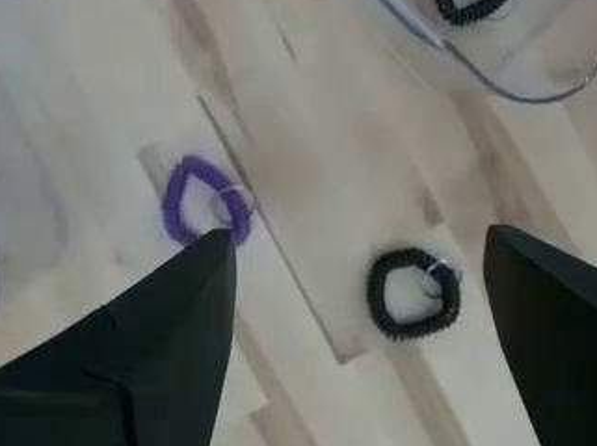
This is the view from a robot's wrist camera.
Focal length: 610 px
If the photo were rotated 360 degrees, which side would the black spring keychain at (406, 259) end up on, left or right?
Right.
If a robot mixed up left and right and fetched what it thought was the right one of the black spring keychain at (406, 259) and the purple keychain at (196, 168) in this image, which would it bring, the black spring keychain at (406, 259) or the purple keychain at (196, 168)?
The purple keychain.
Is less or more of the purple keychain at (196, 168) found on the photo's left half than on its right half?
More.
